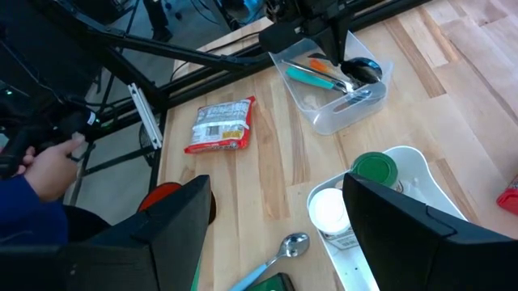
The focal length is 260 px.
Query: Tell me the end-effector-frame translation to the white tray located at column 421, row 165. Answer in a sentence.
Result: Using the gripper's own axes, the move from the fingertips to the white tray located at column 421, row 165 is 169 millimetres to the right, 67 millimetres down and 165 millimetres forward.
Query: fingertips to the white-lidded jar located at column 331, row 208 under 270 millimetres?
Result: yes
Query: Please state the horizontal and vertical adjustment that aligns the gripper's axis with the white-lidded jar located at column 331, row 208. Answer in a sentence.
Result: You'd move 62 millimetres to the right and 95 millimetres down.
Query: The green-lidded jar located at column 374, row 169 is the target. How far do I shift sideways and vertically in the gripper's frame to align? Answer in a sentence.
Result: Aligning the claw with the green-lidded jar located at column 374, row 169 in the gripper's own frame takes 105 millimetres to the right and 60 millimetres down.
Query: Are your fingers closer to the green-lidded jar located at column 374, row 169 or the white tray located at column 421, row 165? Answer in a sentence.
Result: Closest is the green-lidded jar.
